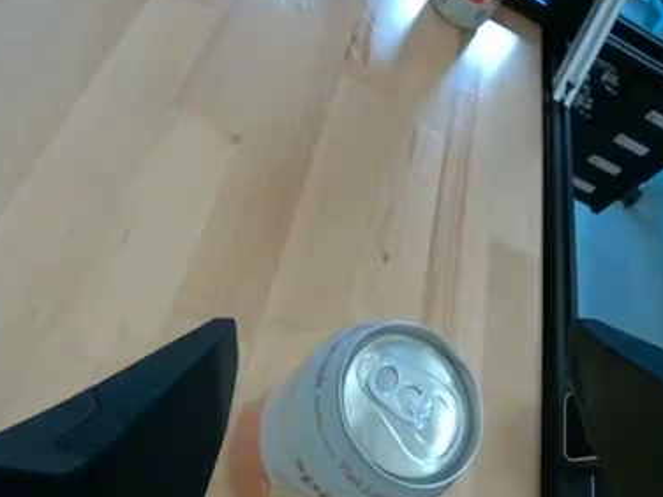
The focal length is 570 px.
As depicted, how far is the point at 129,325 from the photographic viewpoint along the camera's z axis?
11.24 inches

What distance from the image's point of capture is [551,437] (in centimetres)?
35.2

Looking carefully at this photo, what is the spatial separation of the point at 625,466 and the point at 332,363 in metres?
0.113

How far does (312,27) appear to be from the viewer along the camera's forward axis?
44.3 cm

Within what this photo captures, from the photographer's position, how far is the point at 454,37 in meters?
0.512

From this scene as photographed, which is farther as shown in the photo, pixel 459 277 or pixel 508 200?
pixel 508 200

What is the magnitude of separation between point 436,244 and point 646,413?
0.311 metres

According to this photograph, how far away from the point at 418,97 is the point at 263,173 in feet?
0.534

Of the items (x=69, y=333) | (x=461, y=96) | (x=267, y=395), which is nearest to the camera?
(x=69, y=333)

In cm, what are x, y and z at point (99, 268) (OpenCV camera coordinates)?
(-11.8, 1.0, 29.3)

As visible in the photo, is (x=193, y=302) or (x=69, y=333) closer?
(x=69, y=333)

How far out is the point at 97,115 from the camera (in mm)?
333

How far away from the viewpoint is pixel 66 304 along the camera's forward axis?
0.914 feet

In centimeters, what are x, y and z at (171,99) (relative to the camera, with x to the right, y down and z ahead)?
(-10.0, -9.4, 35.9)

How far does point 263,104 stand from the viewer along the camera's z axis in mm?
386

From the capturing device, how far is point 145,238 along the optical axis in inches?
12.18

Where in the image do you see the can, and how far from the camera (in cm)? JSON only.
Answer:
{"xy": [369, 430], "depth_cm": 17.8}

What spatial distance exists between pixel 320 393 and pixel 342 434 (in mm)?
16
